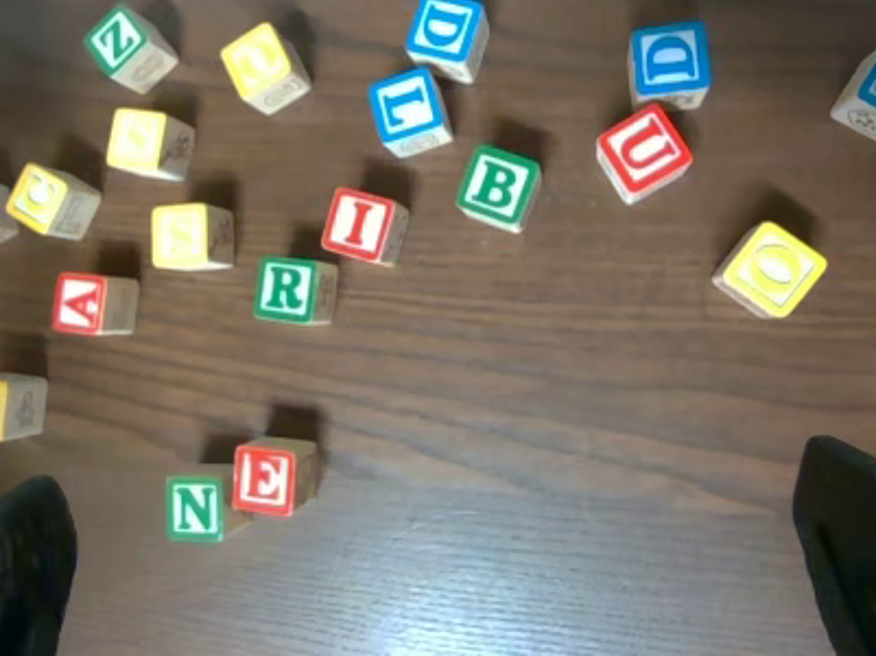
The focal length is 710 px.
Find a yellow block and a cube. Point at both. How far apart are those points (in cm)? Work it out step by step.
Yellow block: pixel (256, 53), depth: about 35.1 cm
Cube: pixel (772, 272), depth: about 28.8 cm
Offset in the image plane: about 24.8 cm
Depth offset = 35.1 - 28.8 = 6.3 cm
Total distance = sqrt(offset in the image plane^2 + depth offset^2) = sqrt(24.8^2 + 6.3^2) = 25.6 cm
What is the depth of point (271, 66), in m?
0.348
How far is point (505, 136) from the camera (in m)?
0.349
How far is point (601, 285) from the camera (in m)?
0.332
